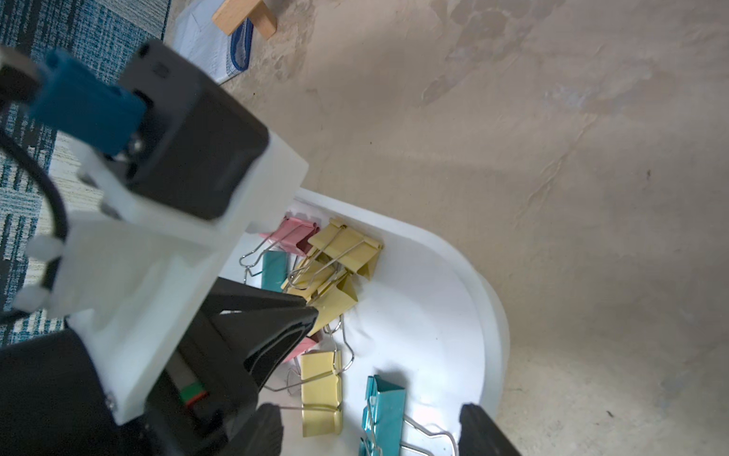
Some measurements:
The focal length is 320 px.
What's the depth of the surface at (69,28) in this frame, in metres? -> Approx. 0.545m
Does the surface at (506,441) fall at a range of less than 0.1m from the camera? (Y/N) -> Y
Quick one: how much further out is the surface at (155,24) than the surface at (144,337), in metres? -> Approx. 0.535m
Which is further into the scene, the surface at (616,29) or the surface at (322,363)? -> The surface at (322,363)
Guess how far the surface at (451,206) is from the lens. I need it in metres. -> Approx. 0.197m
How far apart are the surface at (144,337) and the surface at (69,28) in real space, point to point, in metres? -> Approx. 0.698m
